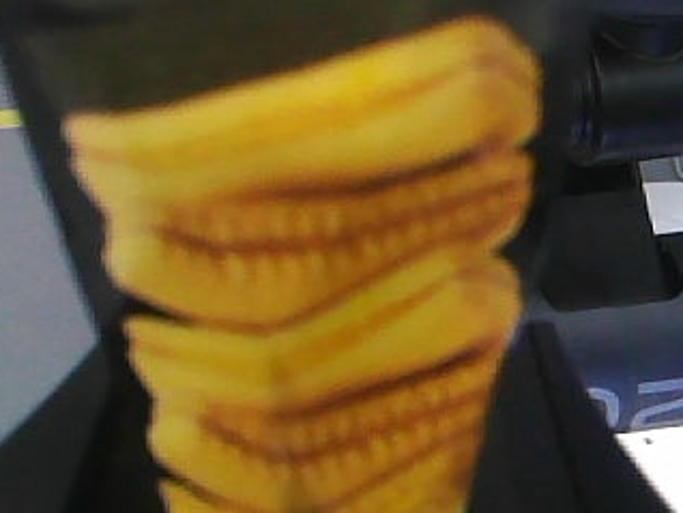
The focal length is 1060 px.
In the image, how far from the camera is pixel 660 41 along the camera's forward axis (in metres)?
0.773

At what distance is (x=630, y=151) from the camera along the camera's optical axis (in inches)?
31.60

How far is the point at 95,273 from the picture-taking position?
2.99 inches

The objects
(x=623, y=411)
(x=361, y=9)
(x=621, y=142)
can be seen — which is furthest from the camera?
(x=623, y=411)

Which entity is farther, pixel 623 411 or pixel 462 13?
pixel 623 411

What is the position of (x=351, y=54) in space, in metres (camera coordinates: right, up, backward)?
(0.001, 0.012, -0.062)

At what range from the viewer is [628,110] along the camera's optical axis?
780mm

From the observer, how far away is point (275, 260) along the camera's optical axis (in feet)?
0.226

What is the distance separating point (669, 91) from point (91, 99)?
2.515 feet

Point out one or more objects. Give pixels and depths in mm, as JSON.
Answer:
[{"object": "dark biscuit packet", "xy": [321, 365], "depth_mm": 74}, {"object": "biscuit pack", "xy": [310, 299], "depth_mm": 70}]

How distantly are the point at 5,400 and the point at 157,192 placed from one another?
1487 mm

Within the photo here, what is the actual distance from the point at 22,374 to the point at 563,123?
150.9cm

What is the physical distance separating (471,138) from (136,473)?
4.5 centimetres

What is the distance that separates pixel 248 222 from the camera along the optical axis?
0.067 m

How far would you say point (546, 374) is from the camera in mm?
105

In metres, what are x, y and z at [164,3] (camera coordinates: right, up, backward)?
(-0.010, 0.015, -0.060)

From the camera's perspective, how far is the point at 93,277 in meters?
0.077
